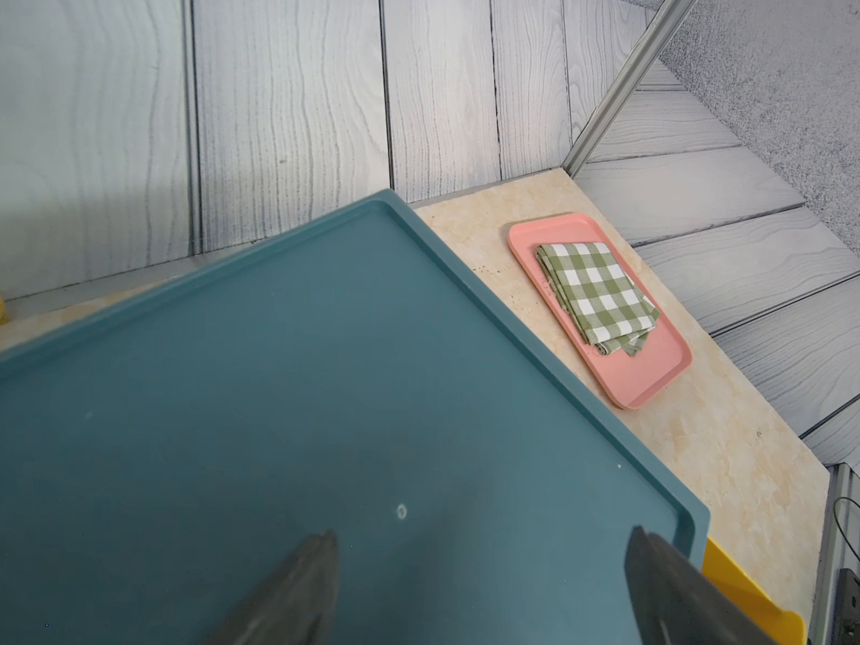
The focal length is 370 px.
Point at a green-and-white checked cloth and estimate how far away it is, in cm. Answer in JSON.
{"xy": [614, 314], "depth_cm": 54.4}
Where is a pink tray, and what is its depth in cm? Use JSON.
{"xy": [632, 377], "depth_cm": 51.4}
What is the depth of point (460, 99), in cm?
45.9
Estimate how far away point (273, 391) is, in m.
0.12
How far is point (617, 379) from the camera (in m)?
0.50
